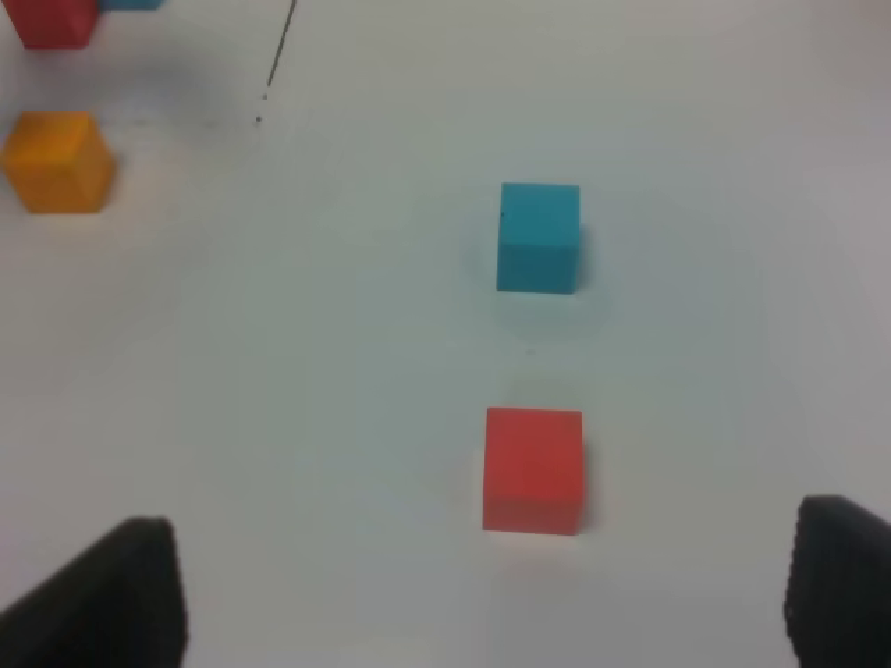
> In the left-right direction, how far is the cyan cube seen at (539, 233) from the fingers?
A. left by 51 mm
B. right by 51 mm
B
> How much left-right adjustment before the fingers are lined up with the red matte cube seen at (533, 479)?
A. right by 38 mm
B. left by 38 mm
A
> how much further does the gripper need to advance to be level with the cyan cube seen at (539, 233)
A. 432 mm
B. 147 mm
C. 302 mm
D. 211 mm
C
> What is the depth gap between the gripper fingertips and the orange block seen at (57, 159), along the approach direction only?
A. 638 mm
B. 195 mm
C. 108 mm
D. 353 mm
D
